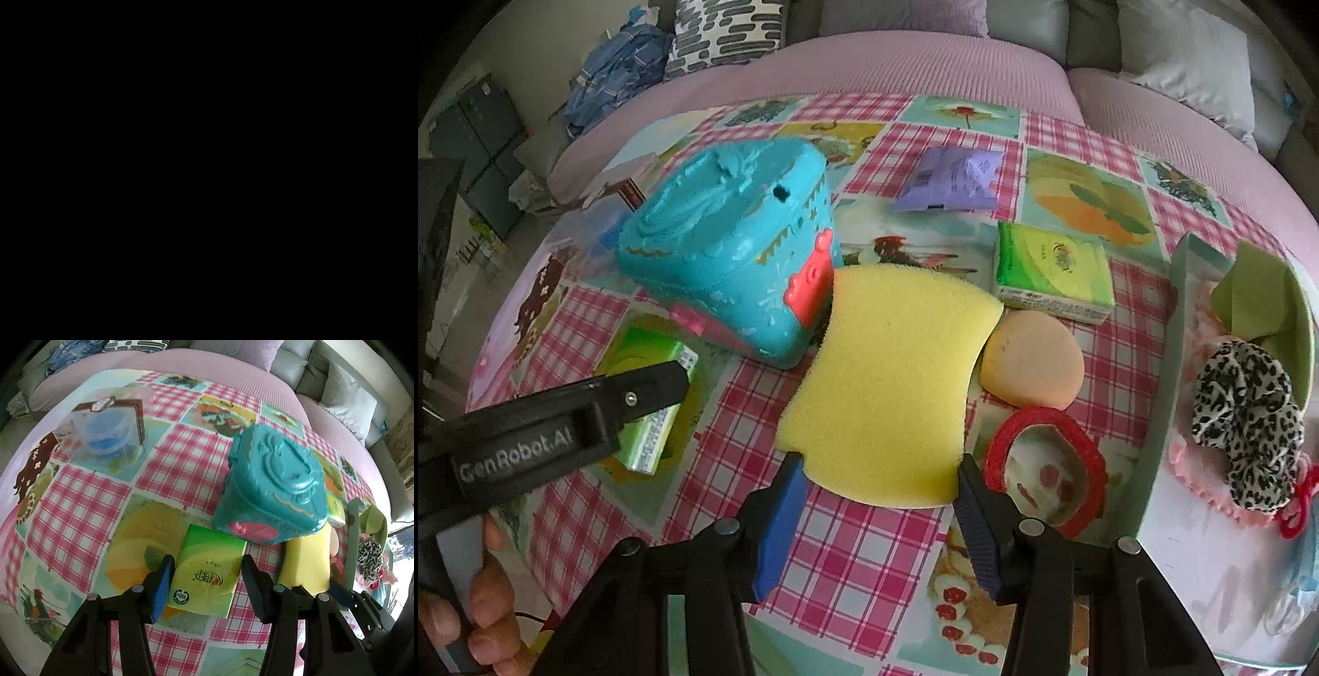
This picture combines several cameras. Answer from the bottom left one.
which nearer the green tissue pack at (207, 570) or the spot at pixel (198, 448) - The green tissue pack at (207, 570)
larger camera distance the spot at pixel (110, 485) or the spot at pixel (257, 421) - The spot at pixel (257, 421)
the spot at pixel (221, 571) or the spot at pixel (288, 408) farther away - The spot at pixel (288, 408)
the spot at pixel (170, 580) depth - 10.5 cm
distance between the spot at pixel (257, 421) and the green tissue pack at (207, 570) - 27.8 cm
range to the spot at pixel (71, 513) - 13.0 cm
